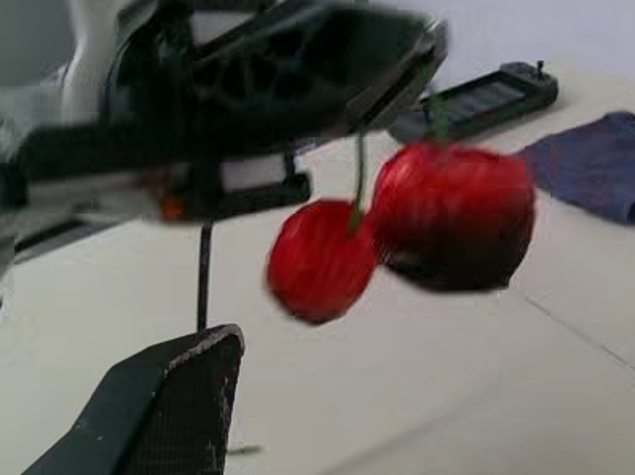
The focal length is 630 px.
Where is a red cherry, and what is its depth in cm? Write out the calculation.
Location: (321, 266)
Edge pixels: (278, 238), (367, 282)
Span in pixels = √((367 - 278)² + (282 - 238)²) = 99 px
Real span ≈ 2.2 cm
Depth = focal length × real span / span in pixels = 630 × 2.2 / 99 = 14.0 cm
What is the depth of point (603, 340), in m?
0.41
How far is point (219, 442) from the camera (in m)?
0.09
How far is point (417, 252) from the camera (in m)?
0.10
